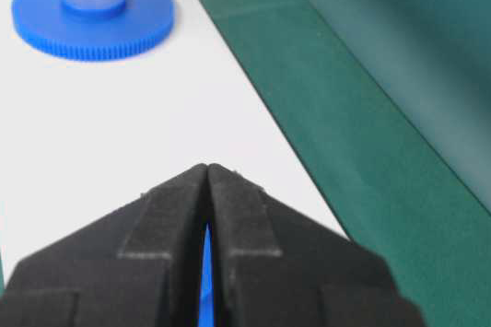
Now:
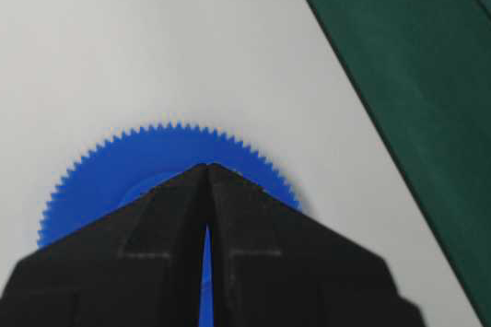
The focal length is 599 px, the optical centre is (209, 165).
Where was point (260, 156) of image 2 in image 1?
hidden
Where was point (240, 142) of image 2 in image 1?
hidden
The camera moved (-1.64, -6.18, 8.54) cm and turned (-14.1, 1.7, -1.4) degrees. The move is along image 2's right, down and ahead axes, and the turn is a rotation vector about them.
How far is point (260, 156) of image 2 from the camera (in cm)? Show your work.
In image 1: hidden, so can't triangulate
Depth by eye ≈ 32.8 cm
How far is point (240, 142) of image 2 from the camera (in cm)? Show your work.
In image 1: hidden, so can't triangulate
Depth by eye ≈ 32.3 cm
